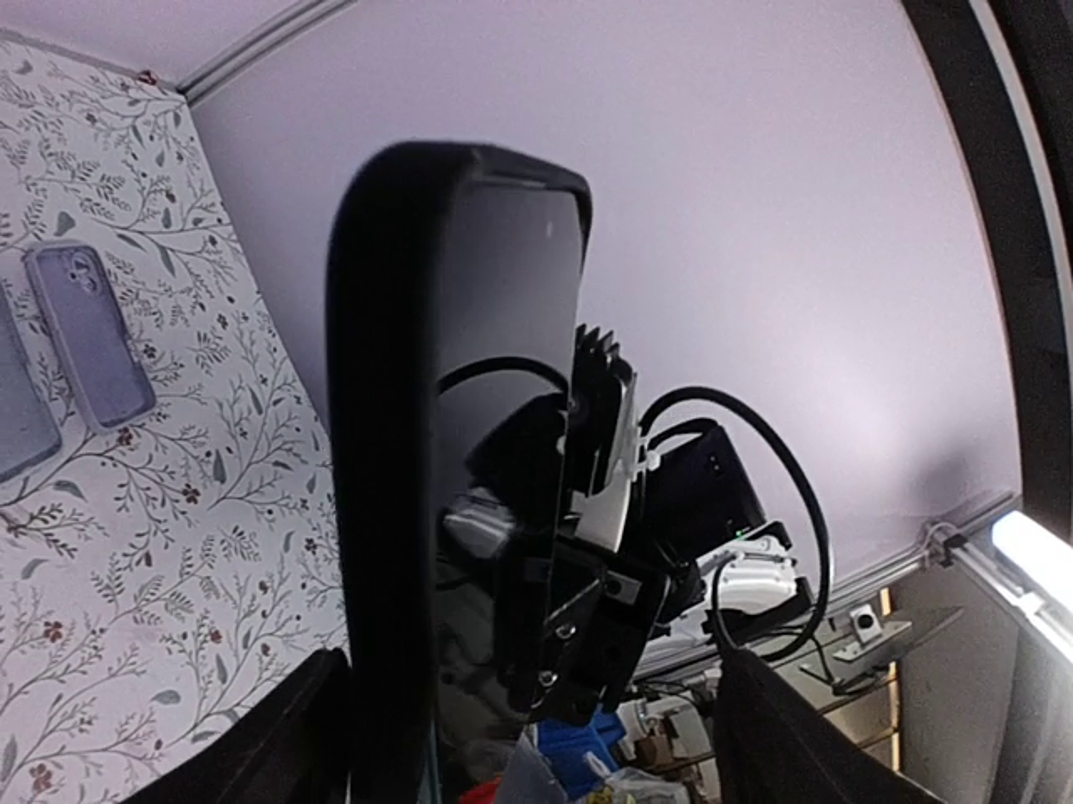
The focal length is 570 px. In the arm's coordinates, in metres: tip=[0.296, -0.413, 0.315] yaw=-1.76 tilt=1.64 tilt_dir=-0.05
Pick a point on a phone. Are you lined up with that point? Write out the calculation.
Phone: at (39, 443)
Going straight down, the gripper lands: left of the image
Error right in the image ≈ -0.102 m (as if seen from straight overhead; perspective puts the point's pixel right of the landing spot)
Error up in the image ≈ 0.172 m
Image right, in the arm's axes = (cos(yaw), sin(yaw)) = (cos(-1.76), sin(-1.76)) = (-0.188, -0.982)
Image up, in the arm's axes = (-sin(yaw), cos(yaw)) = (0.982, -0.188)
Move = error right × image right + error up × image up = -0.102 × (-0.188, -0.982) + 0.172 × (0.982, -0.188) = (0.188, 0.068) m
Goal = tip + move = (0.296, -0.413) + (0.188, 0.068) = (0.484, -0.345) m
Distance to move = √(0.188² + 0.068²) = 0.200 m
Lined up (within 0.02 m)? 0.200 ≥ 0.02, so no
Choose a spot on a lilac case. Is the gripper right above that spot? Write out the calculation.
Lilac case: at (109, 381)
Going straight down, the gripper lands: left of the image
Error right in the image ≈ -0.119 m (as if seen from straight overhead; perspective puts the point's pixel right of the landing spot)
Error up in the image ≈ 0.258 m
Image right, in the arm's axes = (cos(yaw), sin(yaw)) = (cos(-1.76), sin(-1.76)) = (-0.188, -0.982)
Image up, in the arm's axes = (-sin(yaw), cos(yaw)) = (0.982, -0.188)
Move = error right × image right + error up × image up = -0.119 × (-0.188, -0.982) + 0.258 × (0.982, -0.188) = (0.276, 0.068) m
Goal = tip + move = (0.296, -0.413) + (0.276, 0.068) = (0.572, -0.345) m
Distance to move = √(0.276² + 0.068²) = 0.284 m
Lined up (within 0.02 m)? 0.284 ≥ 0.02, so no
